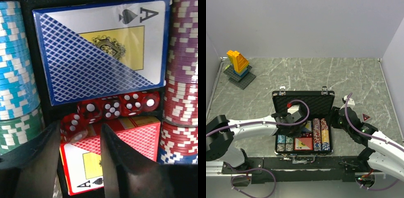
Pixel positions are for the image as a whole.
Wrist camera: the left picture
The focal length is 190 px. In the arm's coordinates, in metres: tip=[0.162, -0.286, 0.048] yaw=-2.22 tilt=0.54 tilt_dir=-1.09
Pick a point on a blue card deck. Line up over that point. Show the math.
Blue card deck: at (96, 49)
Going straight down, the gripper lands at: (78, 121)
Error right in the picture ≈ 0.012 m
Error up in the picture ≈ 0.057 m
Picture right, in the arm's axes = (cos(yaw), sin(yaw)) = (cos(-2.22), sin(-2.22)) = (-0.605, -0.797)
Picture up, in the arm's axes = (-sin(yaw), cos(yaw)) = (0.797, -0.605)
Move = error right × picture right + error up × picture up = 0.012 × (-0.605, -0.797) + 0.057 × (0.797, -0.605) = (0.038, -0.044) m
Goal = tip + move = (0.162, -0.286) + (0.038, -0.044) = (0.200, -0.330) m
Length of the move = √(0.038² + (-0.044)²) = 0.058 m
Lined up to begin with (within 0.02 m)? 0.058 ≥ 0.02, so no
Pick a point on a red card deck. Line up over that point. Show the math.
Red card deck: at (132, 138)
Going straight down, the gripper lands at: (78, 121)
Error right in the picture ≈ 0.049 m
Error up in the picture ≈ -0.021 m
Picture right, in the arm's axes = (cos(yaw), sin(yaw)) = (cos(-2.22), sin(-2.22)) = (-0.605, -0.797)
Picture up, in the arm's axes = (-sin(yaw), cos(yaw)) = (0.797, -0.605)
Move = error right × picture right + error up × picture up = 0.049 × (-0.605, -0.797) + (-0.021) × (0.797, -0.605) = (-0.046, -0.026) m
Goal = tip + move = (0.162, -0.286) + (-0.046, -0.026) = (0.116, -0.312) m
Length of the move = √((-0.046)² + (-0.026)²) = 0.053 m
Lined up to begin with (within 0.02 m)? 0.053 ≥ 0.02, so no
